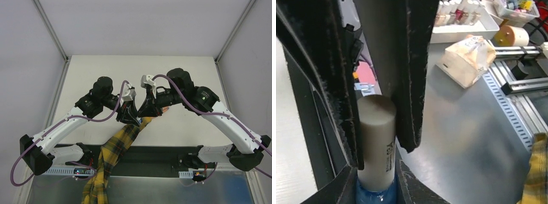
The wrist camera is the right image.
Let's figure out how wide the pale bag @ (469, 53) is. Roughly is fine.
129 mm
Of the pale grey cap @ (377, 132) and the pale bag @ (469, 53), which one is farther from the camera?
the pale bag
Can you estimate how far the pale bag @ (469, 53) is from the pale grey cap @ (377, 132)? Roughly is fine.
599 mm
